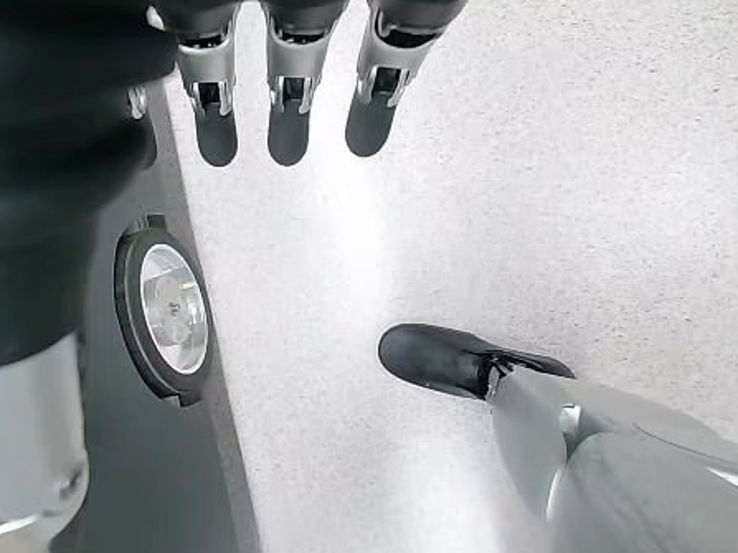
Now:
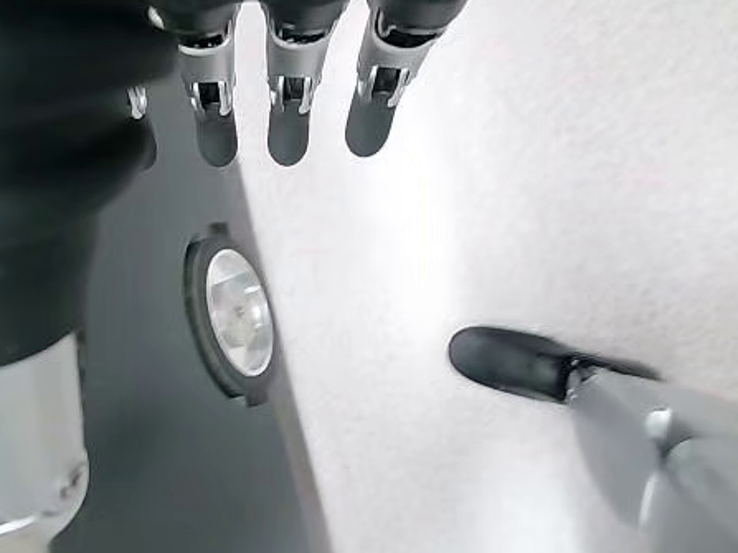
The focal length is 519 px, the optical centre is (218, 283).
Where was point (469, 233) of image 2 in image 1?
[400, 233]
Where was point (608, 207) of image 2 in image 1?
[528, 211]
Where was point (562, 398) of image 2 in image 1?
[482, 394]
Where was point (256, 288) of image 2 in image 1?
[192, 284]
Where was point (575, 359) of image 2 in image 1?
[495, 356]
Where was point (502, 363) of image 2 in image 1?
[429, 361]
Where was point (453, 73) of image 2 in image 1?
hidden
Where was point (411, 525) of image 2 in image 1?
[340, 522]
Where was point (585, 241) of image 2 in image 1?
[506, 244]
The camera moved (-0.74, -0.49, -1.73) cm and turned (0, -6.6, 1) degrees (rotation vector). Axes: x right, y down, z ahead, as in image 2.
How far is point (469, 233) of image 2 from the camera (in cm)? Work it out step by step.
Match in image 1: (400, 233)
Lens distortion: small
With the camera's turn undone = (400, 233) rotated by (0, 6.6, -1) degrees = (469, 227)
Disparity in y = 227 - 233 = -6 px, too small to triangulate
Depth ≈ 56.4 cm
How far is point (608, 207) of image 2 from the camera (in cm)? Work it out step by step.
Match in image 1: (528, 211)
Lens distortion: small
With the camera's turn undone = (528, 211) rotated by (0, 6.6, -1) degrees = (614, 199)
Disparity in y = 199 - 207 = -8 px, too small to triangulate
Depth ≈ 51.3 cm
